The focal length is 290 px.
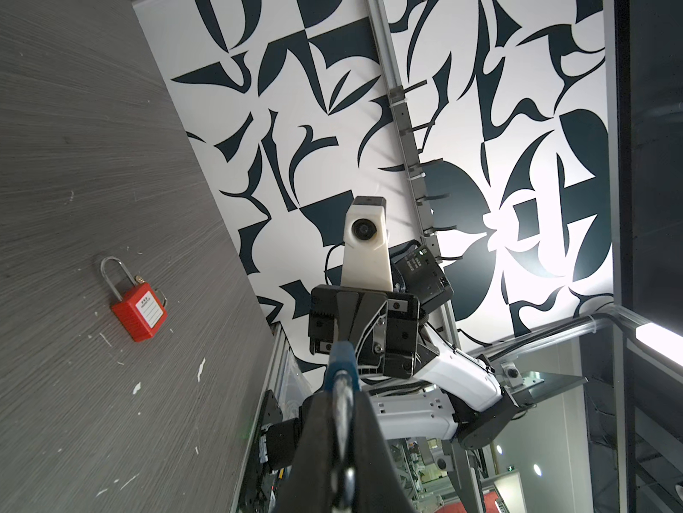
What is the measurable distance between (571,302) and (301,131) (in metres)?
0.85

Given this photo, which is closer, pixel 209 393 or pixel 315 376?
pixel 209 393

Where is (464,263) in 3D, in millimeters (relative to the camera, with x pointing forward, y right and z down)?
(763, 326, 17)

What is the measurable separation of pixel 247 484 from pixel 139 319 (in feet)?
0.92

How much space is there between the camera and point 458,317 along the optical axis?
810 millimetres

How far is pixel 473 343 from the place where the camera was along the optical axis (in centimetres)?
84.0

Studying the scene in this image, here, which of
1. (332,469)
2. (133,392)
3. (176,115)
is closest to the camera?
(332,469)

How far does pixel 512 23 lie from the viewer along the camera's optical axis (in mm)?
603

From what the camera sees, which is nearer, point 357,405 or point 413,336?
point 357,405

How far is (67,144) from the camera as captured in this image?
0.29 m

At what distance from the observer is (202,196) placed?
1.834ft

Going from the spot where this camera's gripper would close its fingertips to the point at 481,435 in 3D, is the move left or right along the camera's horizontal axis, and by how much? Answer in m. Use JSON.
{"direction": "right", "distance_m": 0.224}

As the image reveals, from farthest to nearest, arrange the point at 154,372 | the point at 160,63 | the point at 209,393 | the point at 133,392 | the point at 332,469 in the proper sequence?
the point at 160,63, the point at 209,393, the point at 154,372, the point at 133,392, the point at 332,469

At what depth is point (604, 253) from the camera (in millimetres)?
778

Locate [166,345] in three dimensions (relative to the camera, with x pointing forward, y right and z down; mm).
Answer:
(351, -214, 101)

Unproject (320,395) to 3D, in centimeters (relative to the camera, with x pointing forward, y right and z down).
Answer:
(8.9, -0.6, 3.9)

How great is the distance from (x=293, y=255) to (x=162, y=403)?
443mm

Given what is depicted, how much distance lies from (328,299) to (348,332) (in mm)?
55

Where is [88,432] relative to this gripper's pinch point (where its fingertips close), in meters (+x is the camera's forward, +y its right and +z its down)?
(0.141, -0.206, 0.087)

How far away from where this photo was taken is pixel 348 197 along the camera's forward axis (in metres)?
0.69

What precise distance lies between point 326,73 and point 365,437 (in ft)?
2.23

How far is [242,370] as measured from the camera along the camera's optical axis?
0.52m

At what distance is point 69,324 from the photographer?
0.802ft

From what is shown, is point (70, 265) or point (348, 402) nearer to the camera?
point (348, 402)

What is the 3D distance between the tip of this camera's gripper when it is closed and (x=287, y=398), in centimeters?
64.2

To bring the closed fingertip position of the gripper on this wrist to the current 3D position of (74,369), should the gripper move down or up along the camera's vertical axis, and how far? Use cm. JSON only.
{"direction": "down", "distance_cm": 4.0}

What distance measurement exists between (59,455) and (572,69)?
3.272ft
